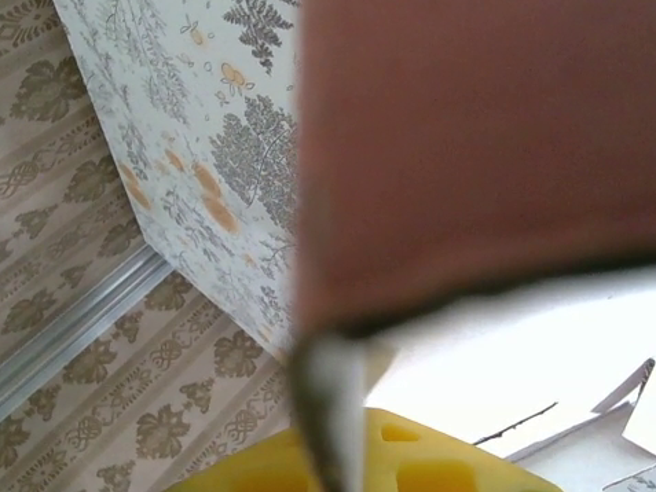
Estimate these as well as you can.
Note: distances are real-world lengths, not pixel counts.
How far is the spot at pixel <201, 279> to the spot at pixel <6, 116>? Around 282 millimeters.
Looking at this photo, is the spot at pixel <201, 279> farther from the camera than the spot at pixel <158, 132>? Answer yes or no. Yes.
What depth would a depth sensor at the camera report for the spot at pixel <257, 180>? Around 351 millimeters.
